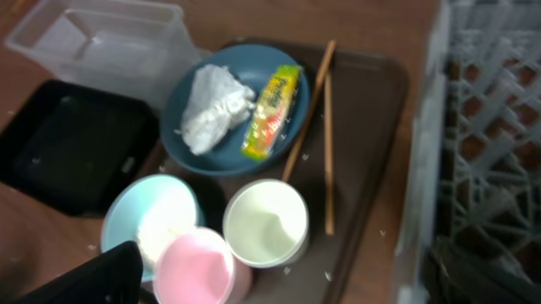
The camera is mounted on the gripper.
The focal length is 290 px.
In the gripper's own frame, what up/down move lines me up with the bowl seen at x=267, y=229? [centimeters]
down by 13.7 cm
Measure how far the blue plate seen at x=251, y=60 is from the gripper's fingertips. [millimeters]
369 mm
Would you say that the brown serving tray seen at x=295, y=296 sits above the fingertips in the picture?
no
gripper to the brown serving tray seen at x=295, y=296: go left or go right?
right
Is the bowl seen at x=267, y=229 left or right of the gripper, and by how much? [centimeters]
left by 1.3 cm
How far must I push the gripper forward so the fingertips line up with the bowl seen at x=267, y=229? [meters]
0.191 m
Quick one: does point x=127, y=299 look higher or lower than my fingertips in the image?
lower
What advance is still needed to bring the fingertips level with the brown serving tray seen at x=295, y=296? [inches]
5.6 in
